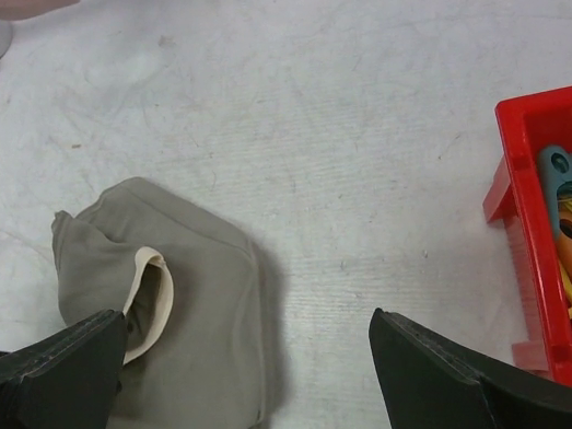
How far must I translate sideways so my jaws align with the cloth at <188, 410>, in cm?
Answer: left 4.0
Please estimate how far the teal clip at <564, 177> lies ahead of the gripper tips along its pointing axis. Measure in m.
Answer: 0.092
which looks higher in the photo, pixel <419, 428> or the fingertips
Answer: the fingertips
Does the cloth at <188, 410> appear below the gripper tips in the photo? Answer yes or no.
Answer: yes
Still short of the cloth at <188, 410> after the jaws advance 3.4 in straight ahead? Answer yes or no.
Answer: no
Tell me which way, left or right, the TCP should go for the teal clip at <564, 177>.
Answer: right
